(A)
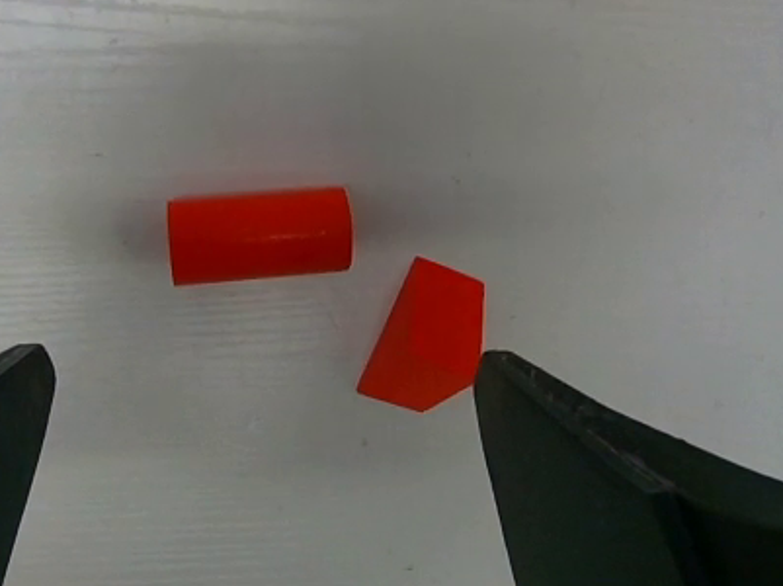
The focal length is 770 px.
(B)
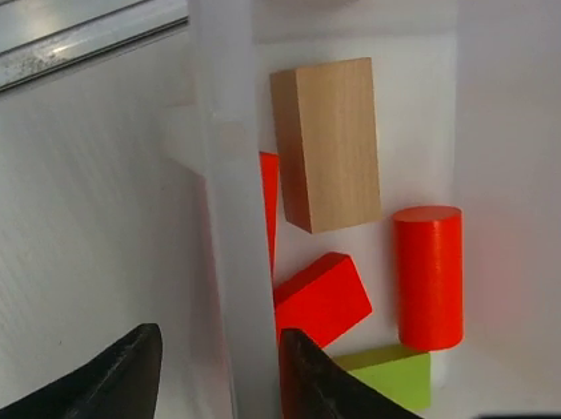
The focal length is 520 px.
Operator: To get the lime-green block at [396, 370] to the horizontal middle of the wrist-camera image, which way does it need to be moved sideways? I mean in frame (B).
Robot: left
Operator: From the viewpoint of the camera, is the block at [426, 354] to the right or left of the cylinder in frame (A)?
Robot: right
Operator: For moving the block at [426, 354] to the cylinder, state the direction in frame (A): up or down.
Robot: up
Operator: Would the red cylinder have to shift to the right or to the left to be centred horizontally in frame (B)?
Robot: left
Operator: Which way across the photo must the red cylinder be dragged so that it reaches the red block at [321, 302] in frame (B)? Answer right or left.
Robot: left
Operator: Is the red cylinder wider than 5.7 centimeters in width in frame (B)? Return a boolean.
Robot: false
